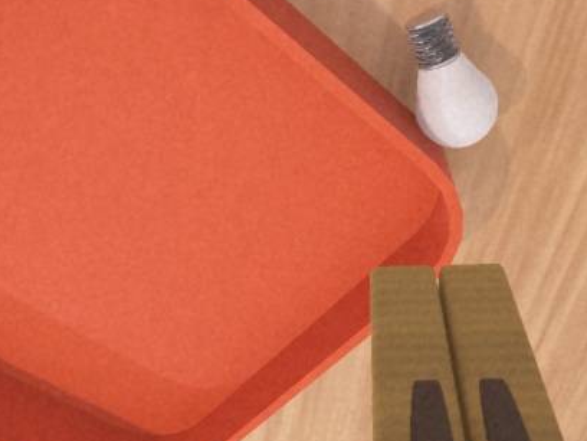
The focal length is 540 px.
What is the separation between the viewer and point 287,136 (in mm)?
189

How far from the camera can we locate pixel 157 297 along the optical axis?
0.775 ft

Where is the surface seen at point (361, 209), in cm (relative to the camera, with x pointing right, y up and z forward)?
(2.7, 0.5, 20.2)

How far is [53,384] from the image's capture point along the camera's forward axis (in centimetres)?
27.1

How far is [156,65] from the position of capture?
7.13 inches

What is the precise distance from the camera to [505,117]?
0.586 feet

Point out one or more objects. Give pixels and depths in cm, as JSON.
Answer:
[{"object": "tray", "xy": [88, 177], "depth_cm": 20.8}, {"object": "bulb", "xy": [448, 84], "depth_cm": 15.3}]

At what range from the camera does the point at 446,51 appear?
151 mm

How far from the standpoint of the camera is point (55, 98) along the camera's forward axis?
19.2cm

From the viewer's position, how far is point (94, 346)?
25.5 centimetres
